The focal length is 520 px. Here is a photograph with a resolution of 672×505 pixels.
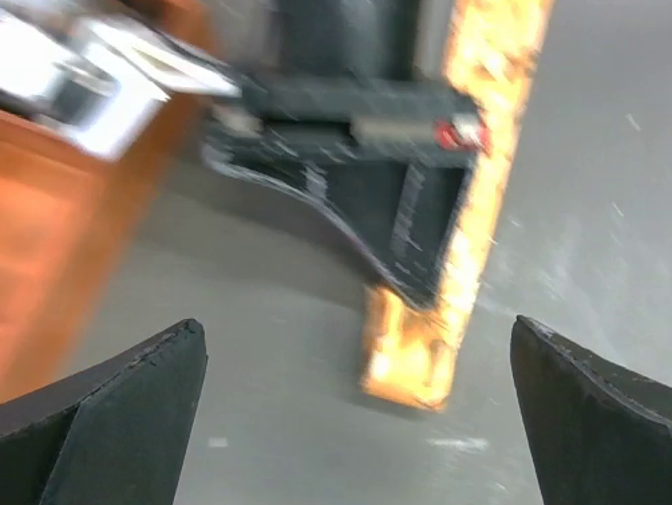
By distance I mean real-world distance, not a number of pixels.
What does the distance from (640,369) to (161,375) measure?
0.239 meters

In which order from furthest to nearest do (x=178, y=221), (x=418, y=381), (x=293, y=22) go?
(x=178, y=221), (x=418, y=381), (x=293, y=22)

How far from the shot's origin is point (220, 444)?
246 millimetres

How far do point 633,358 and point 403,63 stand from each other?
189 mm

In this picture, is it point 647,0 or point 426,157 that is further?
point 647,0

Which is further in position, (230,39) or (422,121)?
(230,39)

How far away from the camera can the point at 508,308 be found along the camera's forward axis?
26.3cm

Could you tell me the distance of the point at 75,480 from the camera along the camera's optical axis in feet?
0.271

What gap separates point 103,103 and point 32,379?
135 millimetres

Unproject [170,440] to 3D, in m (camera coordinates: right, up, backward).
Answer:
(-0.039, -0.044, -0.123)

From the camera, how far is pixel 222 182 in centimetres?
28.1

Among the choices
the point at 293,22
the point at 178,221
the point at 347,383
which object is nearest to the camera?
the point at 293,22

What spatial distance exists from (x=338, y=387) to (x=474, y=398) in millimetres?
67

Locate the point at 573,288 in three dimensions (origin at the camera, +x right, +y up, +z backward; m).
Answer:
(0.123, -0.019, -0.266)

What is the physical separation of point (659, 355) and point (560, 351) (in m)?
0.187

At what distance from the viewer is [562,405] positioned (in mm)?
109

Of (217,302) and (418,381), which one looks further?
(217,302)

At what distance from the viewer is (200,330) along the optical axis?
14.8cm

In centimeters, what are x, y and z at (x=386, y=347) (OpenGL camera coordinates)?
(2.3, -4.3, -23.3)

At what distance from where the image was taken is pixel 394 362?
232mm

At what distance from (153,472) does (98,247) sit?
16.5 cm

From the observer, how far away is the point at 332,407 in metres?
0.250

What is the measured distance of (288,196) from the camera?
279 mm
